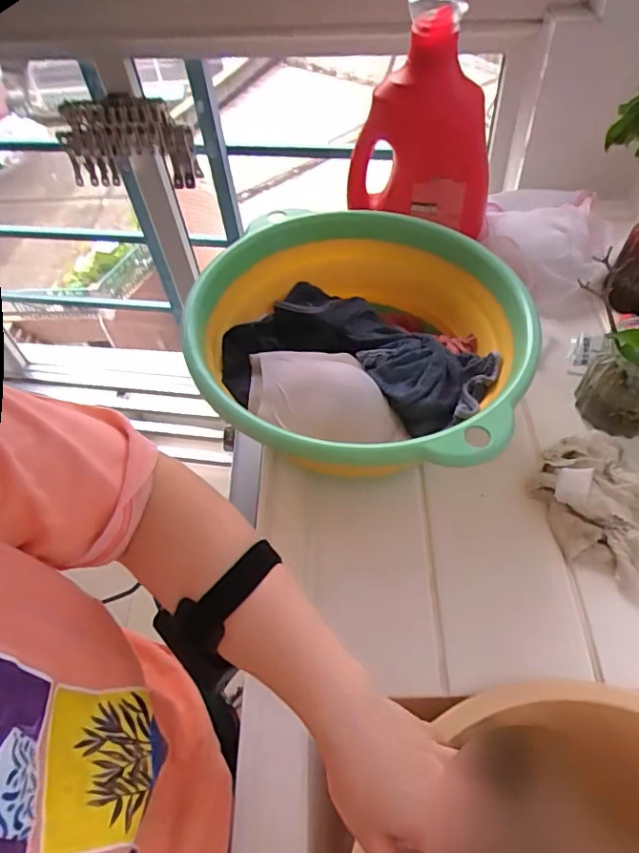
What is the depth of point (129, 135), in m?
1.08
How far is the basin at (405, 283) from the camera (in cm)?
58.4
